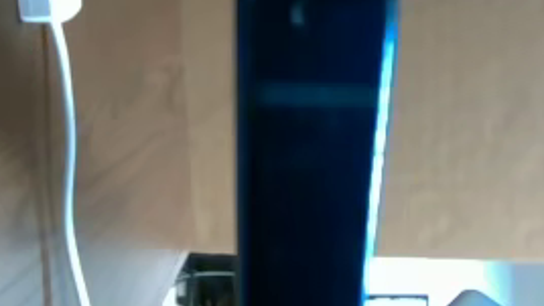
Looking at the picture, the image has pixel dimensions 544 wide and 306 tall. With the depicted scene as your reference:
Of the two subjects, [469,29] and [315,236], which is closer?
[315,236]

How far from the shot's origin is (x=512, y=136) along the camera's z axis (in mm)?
876

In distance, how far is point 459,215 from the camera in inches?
36.34

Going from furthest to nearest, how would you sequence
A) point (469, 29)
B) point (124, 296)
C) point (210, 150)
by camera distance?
point (210, 150) > point (469, 29) > point (124, 296)

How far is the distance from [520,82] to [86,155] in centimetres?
56.4

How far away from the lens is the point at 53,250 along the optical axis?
1.740 feet

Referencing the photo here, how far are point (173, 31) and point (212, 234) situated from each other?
32.3 centimetres

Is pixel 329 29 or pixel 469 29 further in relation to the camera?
pixel 469 29

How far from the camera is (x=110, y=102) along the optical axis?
0.641m

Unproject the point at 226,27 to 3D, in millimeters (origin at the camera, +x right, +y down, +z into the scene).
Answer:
(-62, -174, 902)

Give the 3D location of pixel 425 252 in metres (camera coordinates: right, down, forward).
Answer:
(0.219, 0.140, 0.948)

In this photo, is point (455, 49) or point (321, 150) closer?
point (321, 150)

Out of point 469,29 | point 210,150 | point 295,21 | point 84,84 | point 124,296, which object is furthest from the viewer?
point 210,150

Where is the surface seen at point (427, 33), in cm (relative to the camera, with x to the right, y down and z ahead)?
(20.4, -15.7, 85.0)

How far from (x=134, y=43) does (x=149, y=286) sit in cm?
28.2

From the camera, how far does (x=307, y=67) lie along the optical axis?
49mm

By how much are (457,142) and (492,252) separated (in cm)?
17.0

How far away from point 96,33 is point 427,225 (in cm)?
54.9

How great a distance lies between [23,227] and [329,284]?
0.460 m

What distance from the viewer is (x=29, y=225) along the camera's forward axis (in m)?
0.486

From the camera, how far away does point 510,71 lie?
84.9cm

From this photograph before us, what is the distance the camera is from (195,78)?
0.934m

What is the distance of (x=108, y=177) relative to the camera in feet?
2.107
